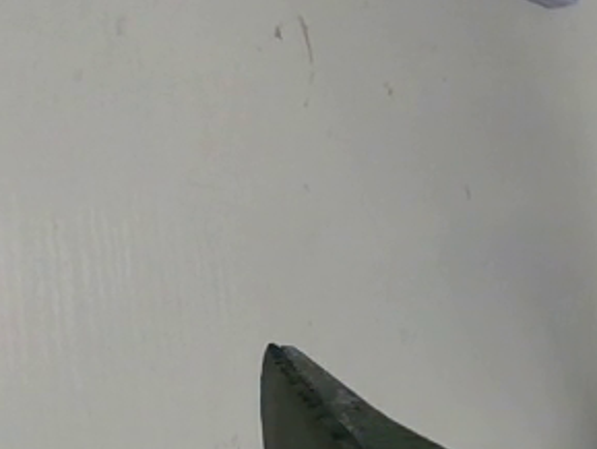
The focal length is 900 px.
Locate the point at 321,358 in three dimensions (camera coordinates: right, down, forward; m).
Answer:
(0.008, 0.053, 0.361)

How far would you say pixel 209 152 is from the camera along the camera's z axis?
1.058 ft

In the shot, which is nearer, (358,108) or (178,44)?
(178,44)

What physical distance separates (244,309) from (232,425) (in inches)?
1.65

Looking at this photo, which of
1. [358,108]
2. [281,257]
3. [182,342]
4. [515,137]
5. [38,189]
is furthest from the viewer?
[515,137]

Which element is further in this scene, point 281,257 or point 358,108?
point 358,108

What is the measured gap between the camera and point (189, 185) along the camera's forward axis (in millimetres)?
314

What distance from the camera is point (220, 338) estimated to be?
32.1 centimetres

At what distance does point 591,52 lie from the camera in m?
0.560

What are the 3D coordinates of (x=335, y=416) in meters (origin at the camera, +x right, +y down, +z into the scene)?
(0.004, 0.023, 0.109)

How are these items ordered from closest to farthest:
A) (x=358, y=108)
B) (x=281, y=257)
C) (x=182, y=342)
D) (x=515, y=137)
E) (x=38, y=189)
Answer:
(x=38, y=189)
(x=182, y=342)
(x=281, y=257)
(x=358, y=108)
(x=515, y=137)

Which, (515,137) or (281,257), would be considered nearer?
(281,257)

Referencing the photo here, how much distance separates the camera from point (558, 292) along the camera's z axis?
0.511m

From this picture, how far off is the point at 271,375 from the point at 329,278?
0.748 ft

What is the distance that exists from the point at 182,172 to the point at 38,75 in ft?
0.213

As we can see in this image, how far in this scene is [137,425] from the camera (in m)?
0.289

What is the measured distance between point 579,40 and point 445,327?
0.213m

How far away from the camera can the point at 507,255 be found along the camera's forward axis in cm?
47.4

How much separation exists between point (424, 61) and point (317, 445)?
0.341m

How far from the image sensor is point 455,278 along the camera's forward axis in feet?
1.433

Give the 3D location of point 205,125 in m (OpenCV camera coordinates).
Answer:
(-0.034, -0.035, 0.322)

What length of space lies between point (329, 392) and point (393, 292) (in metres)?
0.285

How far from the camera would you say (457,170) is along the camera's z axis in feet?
1.459
